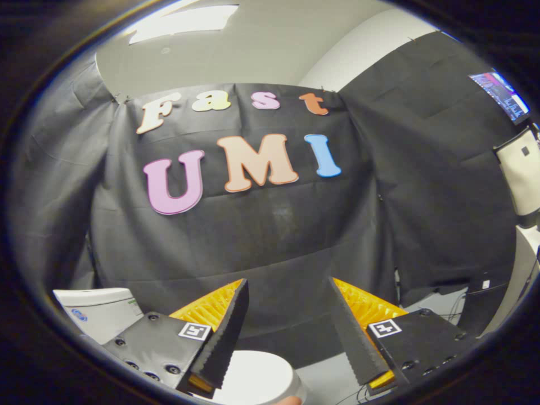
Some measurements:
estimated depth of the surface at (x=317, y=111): 106 centimetres
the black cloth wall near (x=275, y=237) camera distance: 73 centimetres
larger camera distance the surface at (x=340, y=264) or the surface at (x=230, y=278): the surface at (x=340, y=264)
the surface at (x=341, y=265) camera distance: 74 centimetres
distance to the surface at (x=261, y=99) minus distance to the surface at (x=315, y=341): 38 centimetres
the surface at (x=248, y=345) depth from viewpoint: 52 centimetres
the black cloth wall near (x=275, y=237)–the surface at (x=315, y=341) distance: 59 centimetres
